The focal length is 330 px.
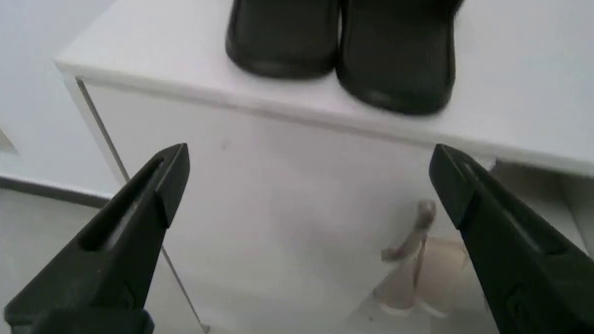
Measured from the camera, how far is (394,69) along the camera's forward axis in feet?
0.64

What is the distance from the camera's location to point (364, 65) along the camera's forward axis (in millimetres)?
196

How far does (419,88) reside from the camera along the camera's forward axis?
0.621 ft

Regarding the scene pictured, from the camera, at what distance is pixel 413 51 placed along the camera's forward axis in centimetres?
20.3

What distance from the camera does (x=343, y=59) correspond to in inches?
7.83

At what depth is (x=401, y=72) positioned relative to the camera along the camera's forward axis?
0.19 m

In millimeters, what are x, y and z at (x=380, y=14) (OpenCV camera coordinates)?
(55, -101, 220)

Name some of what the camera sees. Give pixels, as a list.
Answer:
- black slippers [342, 31]

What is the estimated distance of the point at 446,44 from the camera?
0.684 feet

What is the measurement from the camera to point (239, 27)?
0.21 metres

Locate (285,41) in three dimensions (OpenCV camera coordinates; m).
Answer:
(-0.007, -0.077, 0.203)
